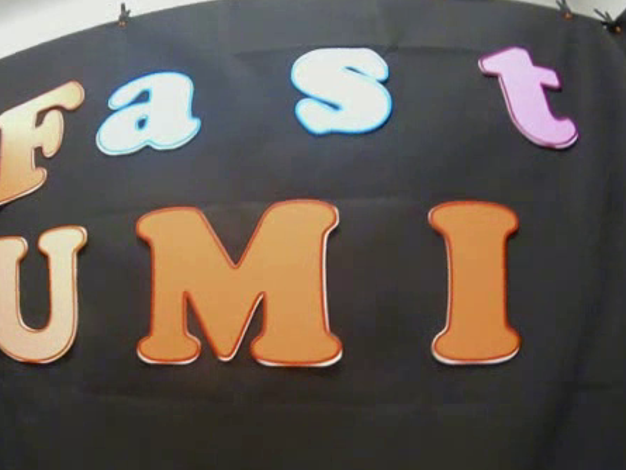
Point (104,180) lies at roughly 866 mm from the camera.
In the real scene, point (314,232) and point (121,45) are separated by 724 mm, point to point.
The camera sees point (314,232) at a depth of 789 mm.
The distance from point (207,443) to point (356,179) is 601 mm.
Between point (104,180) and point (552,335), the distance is 908 mm.
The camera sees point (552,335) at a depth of 727 mm.
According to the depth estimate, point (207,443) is 721 mm from the camera.
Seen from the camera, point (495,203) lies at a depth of 784 mm.
